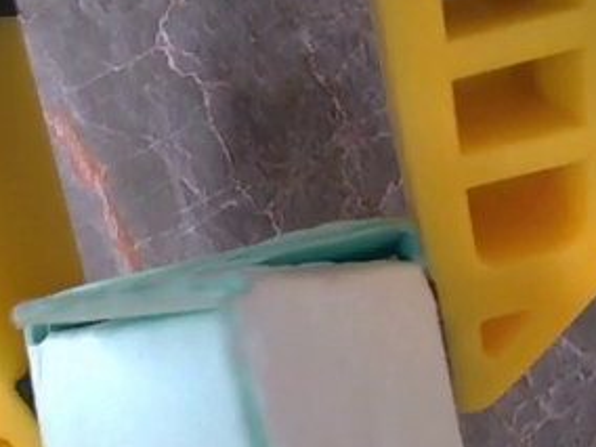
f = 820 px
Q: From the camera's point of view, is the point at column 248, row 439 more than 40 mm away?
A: Yes.
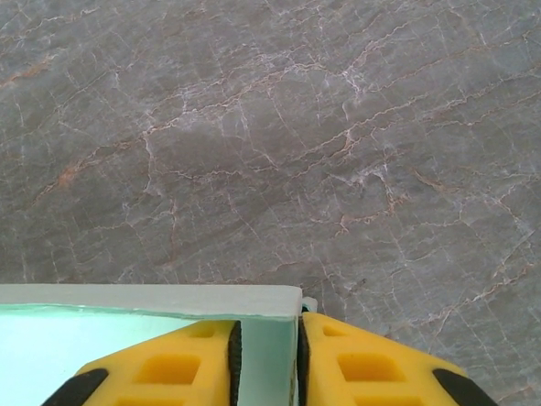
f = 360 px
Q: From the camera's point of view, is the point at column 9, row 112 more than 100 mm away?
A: Yes.
